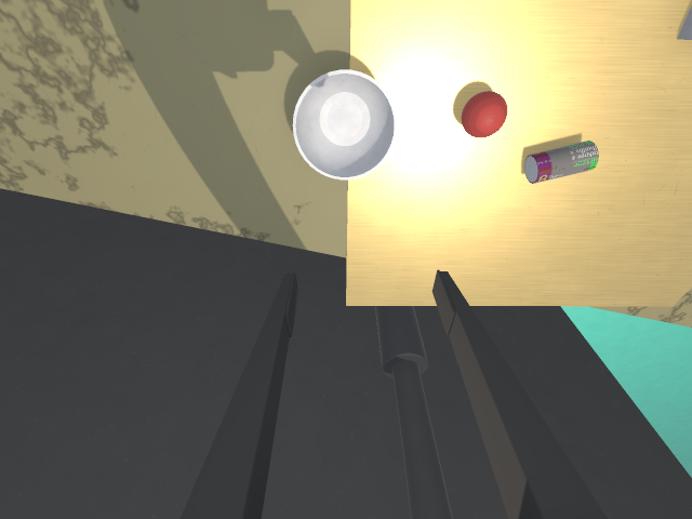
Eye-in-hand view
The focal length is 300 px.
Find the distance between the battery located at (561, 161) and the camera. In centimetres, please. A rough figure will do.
33 cm

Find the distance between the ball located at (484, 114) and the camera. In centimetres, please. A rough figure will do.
29 cm

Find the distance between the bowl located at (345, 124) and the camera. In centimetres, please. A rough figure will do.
33 cm

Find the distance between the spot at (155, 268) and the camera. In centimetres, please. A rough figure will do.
73 cm

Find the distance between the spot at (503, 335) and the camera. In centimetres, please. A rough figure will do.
87 cm

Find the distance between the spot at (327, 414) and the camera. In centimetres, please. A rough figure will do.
57 cm

